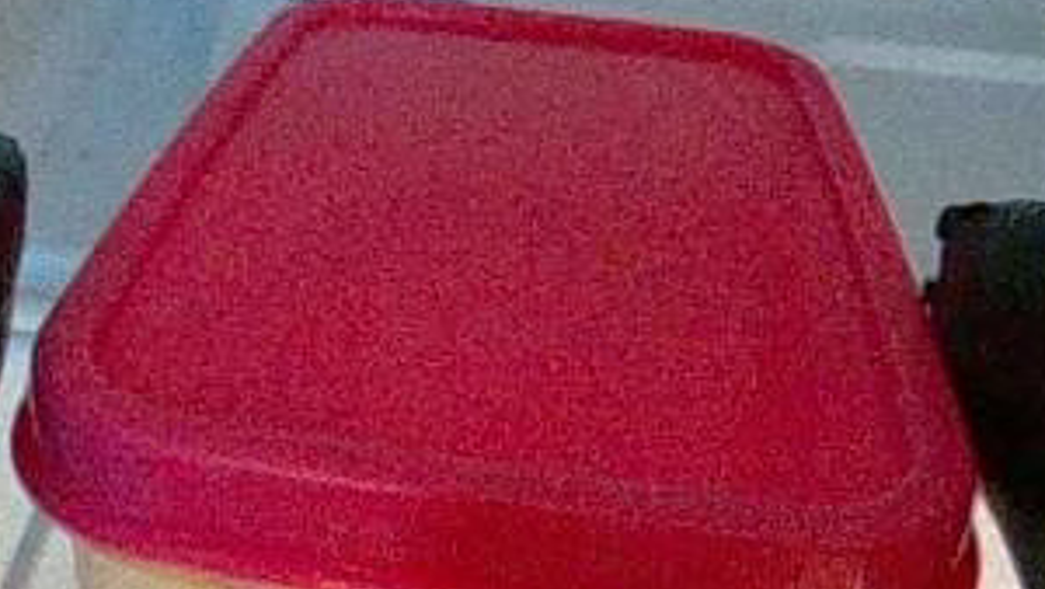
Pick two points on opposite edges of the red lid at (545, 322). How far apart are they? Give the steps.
True size ≈ 5.8 cm
Edge pixels: (88, 264), (942, 374)
Size in the image = √((942 - 88)² + (374 - 264)²) = 861 px
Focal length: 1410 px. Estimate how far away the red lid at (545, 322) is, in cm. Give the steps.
Distance from the camera = focal length × true size / size in the image = 1410 × 5.8 / 861 = 9.5 cm
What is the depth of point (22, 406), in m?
0.085
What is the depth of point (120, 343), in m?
0.089
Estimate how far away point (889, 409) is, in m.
0.088
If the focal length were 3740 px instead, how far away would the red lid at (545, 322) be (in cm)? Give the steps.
Distance from the camera = focal length × true size / size in the image = 3740 × 5.8 / 861 = 25.2 cm
